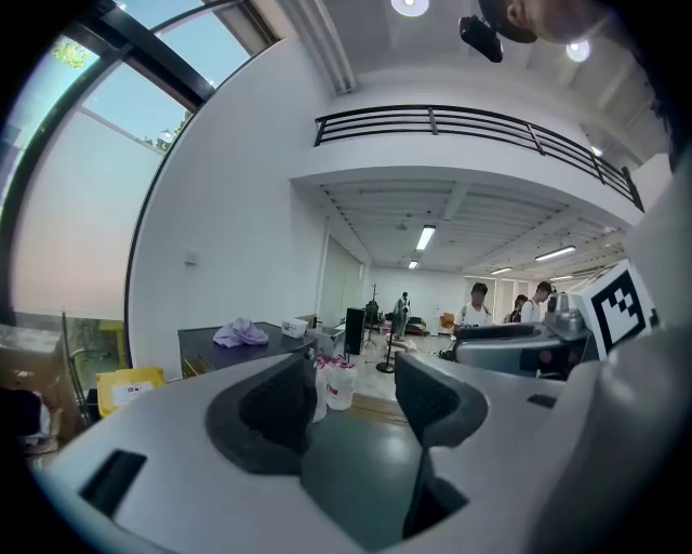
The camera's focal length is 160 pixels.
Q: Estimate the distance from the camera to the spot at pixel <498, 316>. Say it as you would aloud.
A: Four hundred eighty-eight centimetres.
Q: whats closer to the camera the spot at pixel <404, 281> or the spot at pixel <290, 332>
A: The spot at pixel <290, 332>.
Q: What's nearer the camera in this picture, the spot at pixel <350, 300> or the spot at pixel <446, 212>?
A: The spot at pixel <446, 212>.
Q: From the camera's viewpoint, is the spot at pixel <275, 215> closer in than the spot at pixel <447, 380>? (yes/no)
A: No.
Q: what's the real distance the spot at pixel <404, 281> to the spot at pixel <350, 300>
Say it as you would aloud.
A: Two hundred twenty-eight centimetres.
